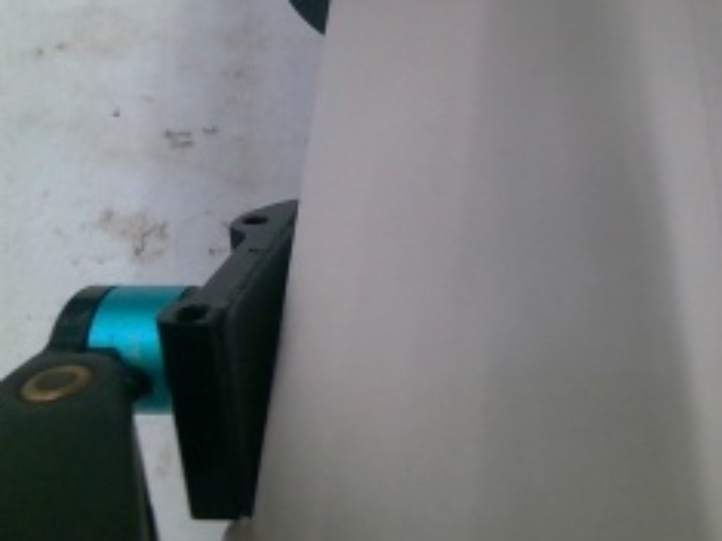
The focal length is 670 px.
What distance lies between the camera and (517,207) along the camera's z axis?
6.8cm

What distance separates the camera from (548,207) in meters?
0.07

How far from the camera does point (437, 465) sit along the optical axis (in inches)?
2.57

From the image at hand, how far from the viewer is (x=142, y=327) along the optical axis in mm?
82

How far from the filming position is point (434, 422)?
0.217ft

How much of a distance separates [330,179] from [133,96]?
0.15m

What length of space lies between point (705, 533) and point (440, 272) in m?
0.04

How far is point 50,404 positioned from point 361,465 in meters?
0.03

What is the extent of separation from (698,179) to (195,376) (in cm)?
5.8

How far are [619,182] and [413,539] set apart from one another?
0.135ft

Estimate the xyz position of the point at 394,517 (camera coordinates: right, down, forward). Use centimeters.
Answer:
(0.3, 2.4, 6.5)

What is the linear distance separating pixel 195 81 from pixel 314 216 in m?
0.15

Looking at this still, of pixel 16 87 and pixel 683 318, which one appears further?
pixel 16 87

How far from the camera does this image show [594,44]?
0.227 feet

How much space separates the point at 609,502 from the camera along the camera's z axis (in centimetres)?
6.2

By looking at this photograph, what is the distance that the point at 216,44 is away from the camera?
210 millimetres

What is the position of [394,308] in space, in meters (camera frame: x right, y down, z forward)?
(0.004, 0.004, 0.070)

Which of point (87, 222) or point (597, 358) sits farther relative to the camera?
point (87, 222)

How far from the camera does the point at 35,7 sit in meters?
0.22

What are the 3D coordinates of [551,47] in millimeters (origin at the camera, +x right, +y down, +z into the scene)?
(21, -24, 70)

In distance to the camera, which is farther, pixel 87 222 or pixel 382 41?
pixel 87 222
